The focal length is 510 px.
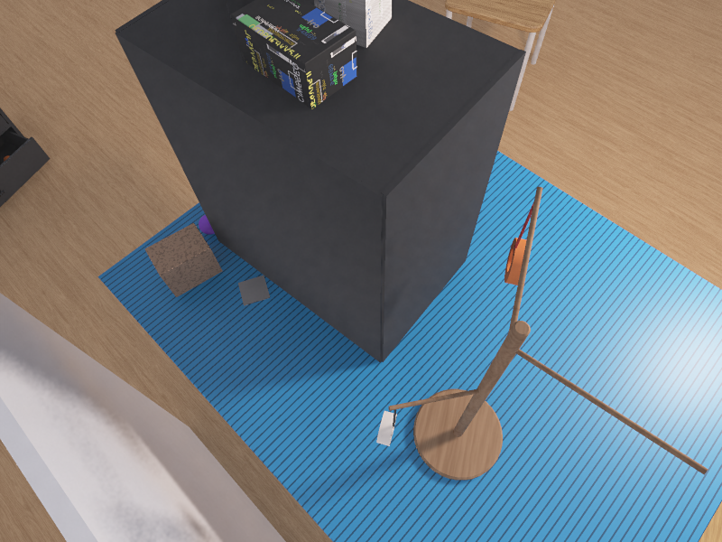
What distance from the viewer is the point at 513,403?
0.890m

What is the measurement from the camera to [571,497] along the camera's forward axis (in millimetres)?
813

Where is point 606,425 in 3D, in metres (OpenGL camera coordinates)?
(0.417, -0.263, -0.866)

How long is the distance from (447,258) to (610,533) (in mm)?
497

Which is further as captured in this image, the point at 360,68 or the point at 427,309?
the point at 427,309

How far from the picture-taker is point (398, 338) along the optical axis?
926 millimetres

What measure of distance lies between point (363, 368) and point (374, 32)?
0.561 m

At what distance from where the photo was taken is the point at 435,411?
0.873m

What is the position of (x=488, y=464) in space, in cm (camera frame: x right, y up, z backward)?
(20.8, -31.5, -82.8)

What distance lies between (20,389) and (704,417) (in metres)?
1.029

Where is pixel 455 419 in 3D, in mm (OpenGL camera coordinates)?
(160, -252, -865)

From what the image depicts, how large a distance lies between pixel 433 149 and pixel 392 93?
9.4cm

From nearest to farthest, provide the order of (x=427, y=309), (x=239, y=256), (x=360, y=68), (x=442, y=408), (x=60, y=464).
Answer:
(x=60, y=464) → (x=360, y=68) → (x=442, y=408) → (x=427, y=309) → (x=239, y=256)

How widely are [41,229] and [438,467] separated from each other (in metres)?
2.170

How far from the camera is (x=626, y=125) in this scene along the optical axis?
2.471 m

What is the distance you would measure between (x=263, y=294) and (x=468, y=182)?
18.86 inches

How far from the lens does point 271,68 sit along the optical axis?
578 millimetres

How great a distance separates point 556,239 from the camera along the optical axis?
3.457 ft

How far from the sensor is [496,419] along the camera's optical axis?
0.863 meters

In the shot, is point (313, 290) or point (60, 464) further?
point (313, 290)

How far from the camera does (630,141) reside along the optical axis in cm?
241.9

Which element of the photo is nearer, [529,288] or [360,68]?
[360,68]

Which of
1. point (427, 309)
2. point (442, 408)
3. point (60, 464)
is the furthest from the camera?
point (427, 309)
